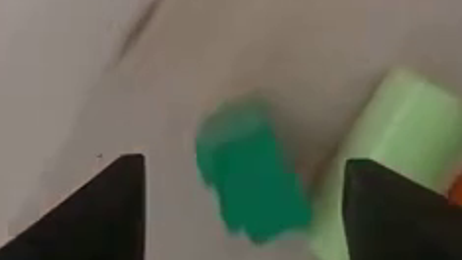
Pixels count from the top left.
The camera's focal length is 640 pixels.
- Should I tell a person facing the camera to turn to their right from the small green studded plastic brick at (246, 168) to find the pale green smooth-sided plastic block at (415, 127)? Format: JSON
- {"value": "no"}
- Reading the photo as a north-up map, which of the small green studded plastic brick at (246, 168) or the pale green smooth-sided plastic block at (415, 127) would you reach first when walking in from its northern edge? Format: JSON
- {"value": "the pale green smooth-sided plastic block"}
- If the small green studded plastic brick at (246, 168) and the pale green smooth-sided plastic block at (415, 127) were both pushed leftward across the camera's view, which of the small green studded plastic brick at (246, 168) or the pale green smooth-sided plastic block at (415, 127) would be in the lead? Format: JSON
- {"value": "the small green studded plastic brick"}
